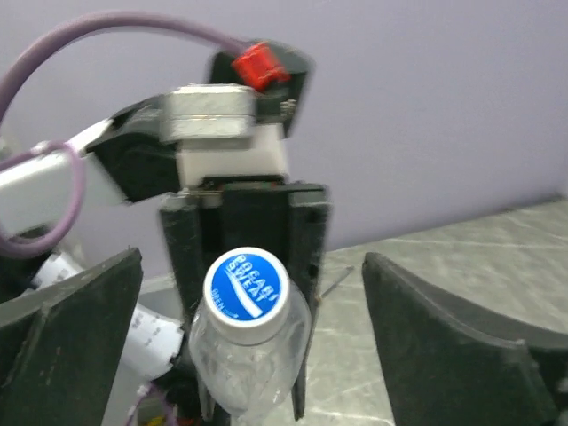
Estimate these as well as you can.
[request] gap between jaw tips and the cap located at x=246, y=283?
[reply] 1.7 cm
